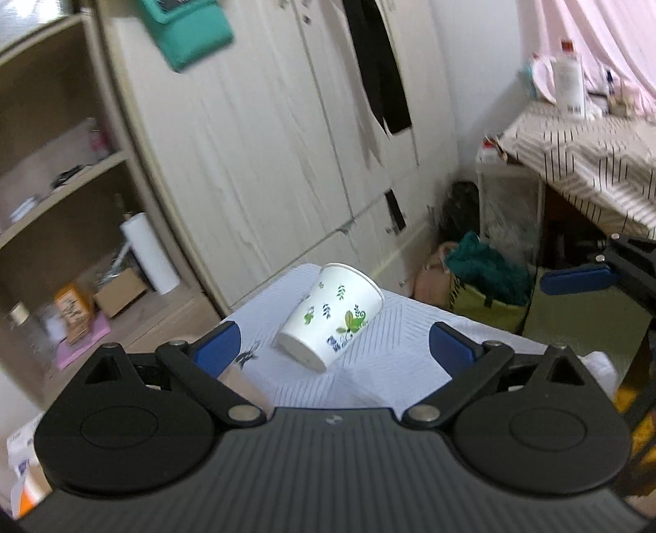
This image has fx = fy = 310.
the white floral paper cup @ (345, 300) breadth:
5.4 cm
length estimate for the white floral paper cup @ (345, 300):
9.9 cm
